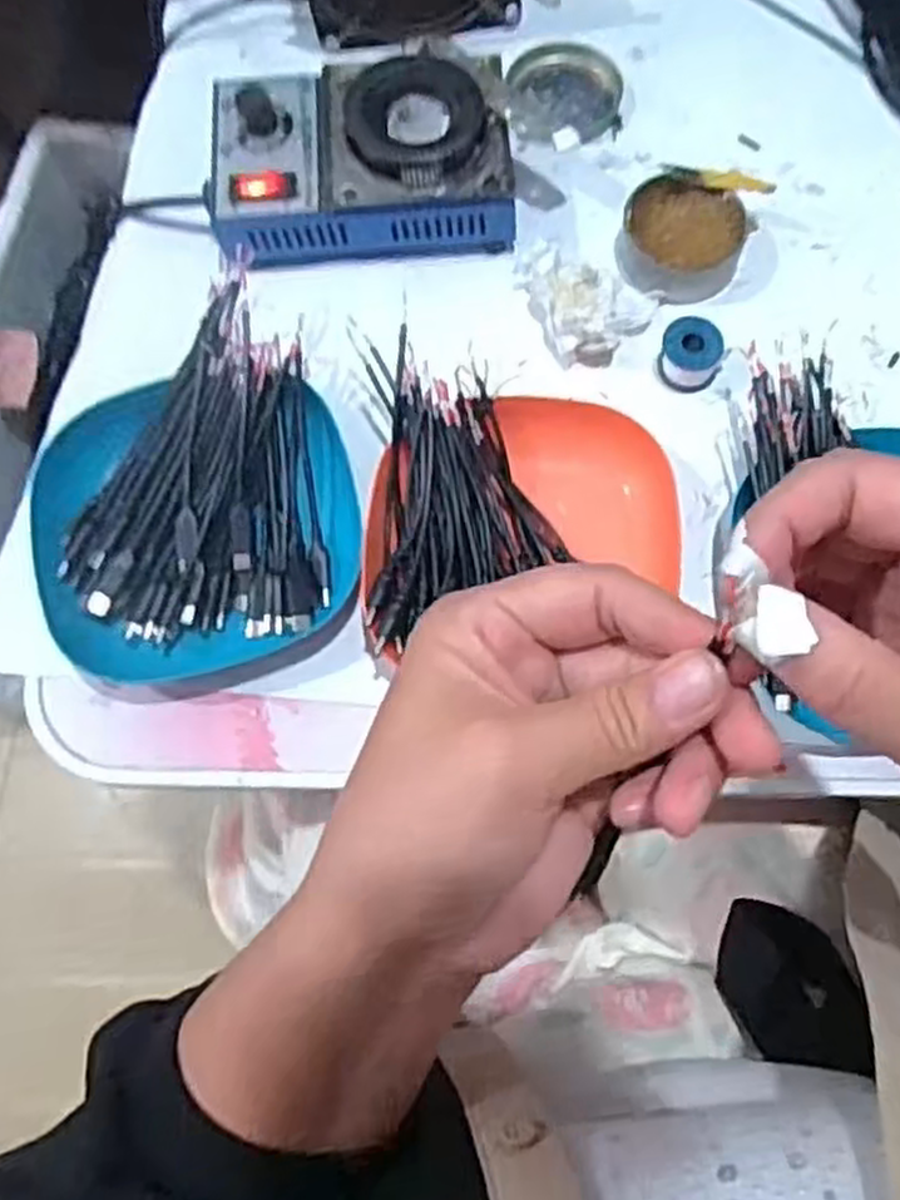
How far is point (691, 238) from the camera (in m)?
0.49
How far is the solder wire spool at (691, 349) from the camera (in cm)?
48.1
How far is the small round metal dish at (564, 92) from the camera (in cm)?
55.5
